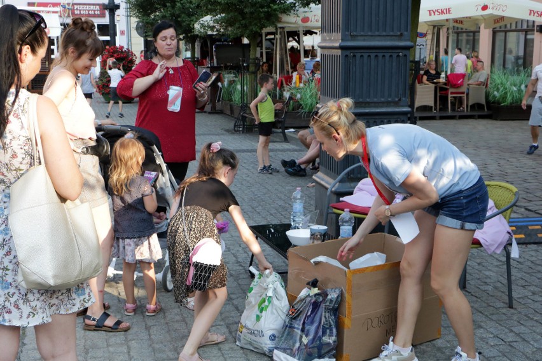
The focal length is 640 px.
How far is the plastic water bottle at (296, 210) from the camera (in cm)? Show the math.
Edge pixels: (299, 187), (296, 228)
True size ≈ 33.2 cm
Size in pixels = √((299 − 296)² + (228 − 187)²) = 41 px
Depth = focal length × true size / size in pixels = 640 × 33.2 / 41 = 518.2 cm
